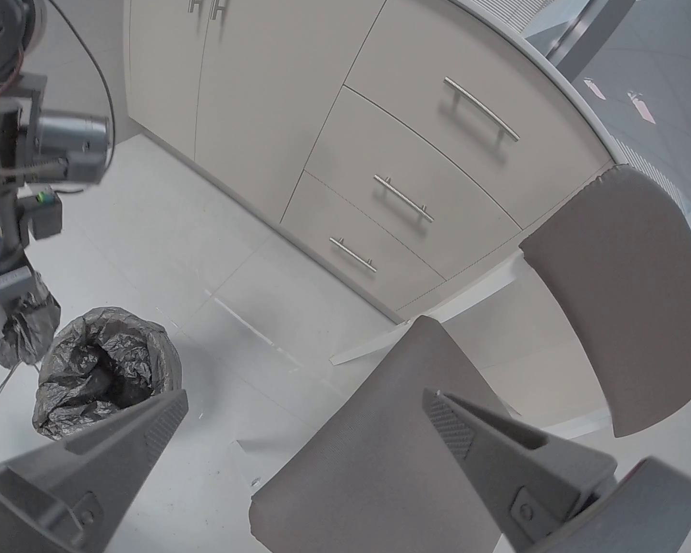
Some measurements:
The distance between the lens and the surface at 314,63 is 38.2 centimetres.
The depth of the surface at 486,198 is 44.7 centimetres.
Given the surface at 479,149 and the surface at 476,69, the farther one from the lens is the surface at 479,149.
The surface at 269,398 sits 60.4 centimetres from the camera.
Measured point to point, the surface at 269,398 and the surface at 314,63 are 78.4 centimetres apart.
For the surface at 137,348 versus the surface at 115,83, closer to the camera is the surface at 137,348.
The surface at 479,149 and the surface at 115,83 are 111.9 centimetres apart.
